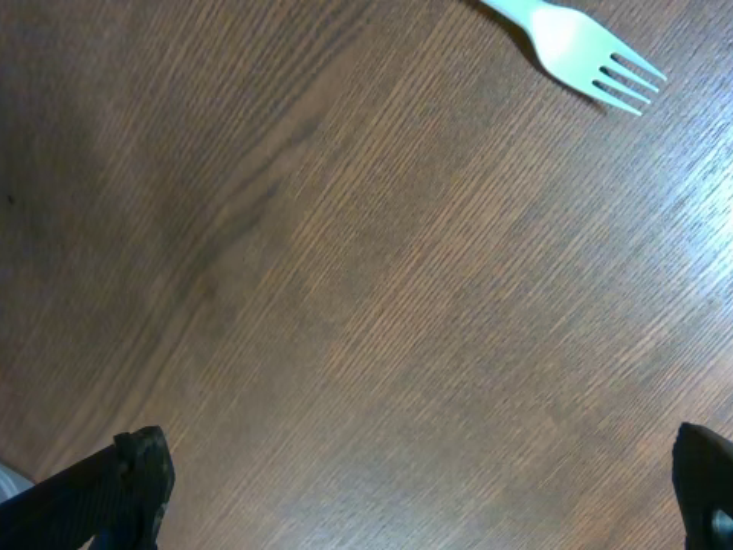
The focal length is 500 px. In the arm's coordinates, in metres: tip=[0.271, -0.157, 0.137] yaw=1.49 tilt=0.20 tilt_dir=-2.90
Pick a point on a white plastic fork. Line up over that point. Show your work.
White plastic fork: pixel (578, 48)
Spot straight below the gripper: (430, 273)
Gap right in the image: about 0.059 m
Gap up in the image: about 0.099 m
Image right, in the arm's axes = (cos(yaw), sin(yaw)) = (cos(1.49), sin(1.49)) = (0.081, 0.997)
Image up, in the arm's axes = (-sin(yaw), cos(yaw)) = (-0.997, 0.081)
Move = gap right * image right + gap up * image up = 0.059 * (0.081, 0.997) + 0.099 * (-0.997, 0.081) = (-0.094, 0.067) m
Goal = tip + move = (0.271, -0.157) + (-0.094, 0.067) = (0.177, -0.090) m
Distance to move = sqrt((-0.094)^2 + 0.067^2) = 0.115 m
Lined up before moving (within 0.02 m)? 0.115 >= 0.02, so no
